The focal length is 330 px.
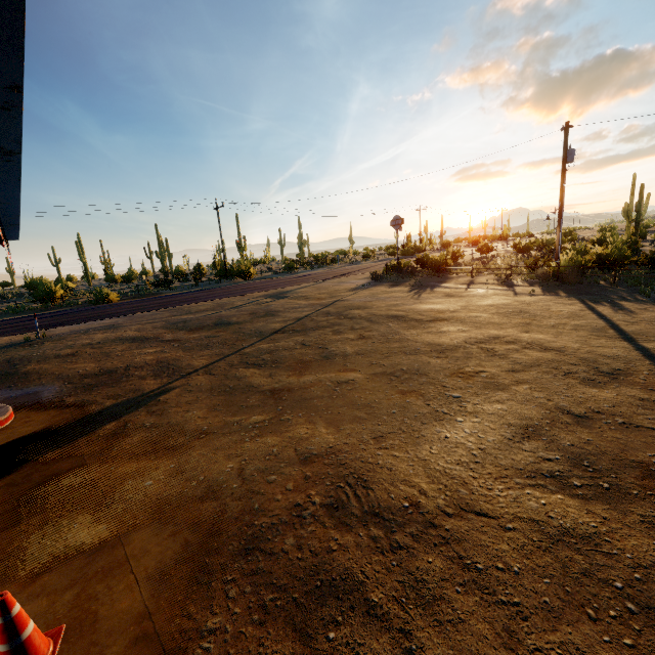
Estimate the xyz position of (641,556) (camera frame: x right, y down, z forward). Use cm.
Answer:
(294, 214, 307)

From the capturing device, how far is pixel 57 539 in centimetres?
384

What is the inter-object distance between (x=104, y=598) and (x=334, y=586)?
218 cm

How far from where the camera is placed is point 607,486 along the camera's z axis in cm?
396

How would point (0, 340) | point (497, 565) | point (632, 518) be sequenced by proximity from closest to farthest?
1. point (497, 565)
2. point (632, 518)
3. point (0, 340)

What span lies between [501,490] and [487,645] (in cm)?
185

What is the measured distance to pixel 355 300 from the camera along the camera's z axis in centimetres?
1709

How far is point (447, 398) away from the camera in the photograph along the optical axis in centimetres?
645

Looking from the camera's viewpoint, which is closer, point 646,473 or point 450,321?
point 646,473

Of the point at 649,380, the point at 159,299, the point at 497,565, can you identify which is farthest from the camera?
the point at 159,299

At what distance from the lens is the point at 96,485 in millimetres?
4828

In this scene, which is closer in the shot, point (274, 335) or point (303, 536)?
point (303, 536)

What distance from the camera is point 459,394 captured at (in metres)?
6.55

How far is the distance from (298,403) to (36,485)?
4.28m

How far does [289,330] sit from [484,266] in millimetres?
21121

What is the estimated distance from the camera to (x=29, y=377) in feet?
31.7

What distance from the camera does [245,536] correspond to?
3.70 metres

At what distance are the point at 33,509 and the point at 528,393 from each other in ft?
26.8

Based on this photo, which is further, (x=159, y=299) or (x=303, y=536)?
(x=159, y=299)

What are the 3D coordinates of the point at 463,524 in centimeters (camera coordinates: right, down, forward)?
(149, 216, 359)

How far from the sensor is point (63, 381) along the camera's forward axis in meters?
9.24

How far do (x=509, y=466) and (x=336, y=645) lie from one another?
3.08 m

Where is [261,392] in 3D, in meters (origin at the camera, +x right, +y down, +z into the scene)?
(-1.51, 1.49, 7.49)
